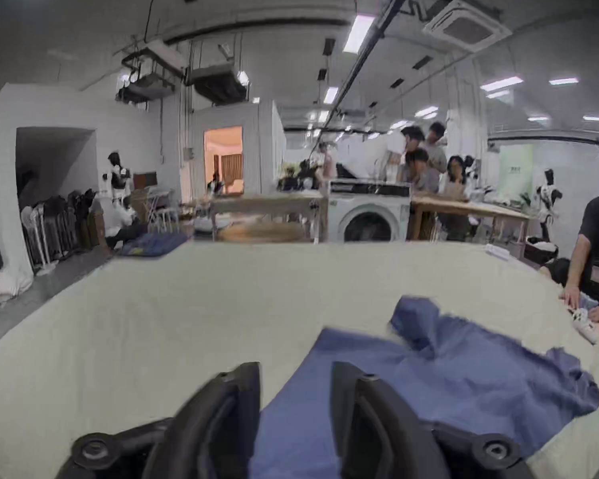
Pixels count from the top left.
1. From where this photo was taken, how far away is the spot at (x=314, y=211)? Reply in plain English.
The depth is 169 centimeters.
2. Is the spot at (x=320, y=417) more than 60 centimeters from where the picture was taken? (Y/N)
N
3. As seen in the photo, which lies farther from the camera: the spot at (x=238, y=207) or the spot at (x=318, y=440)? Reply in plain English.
The spot at (x=238, y=207), I'd say.
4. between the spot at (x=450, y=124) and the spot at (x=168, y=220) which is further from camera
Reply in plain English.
It would be the spot at (x=450, y=124).
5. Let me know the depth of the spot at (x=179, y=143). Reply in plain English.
Depth: 509 centimeters.
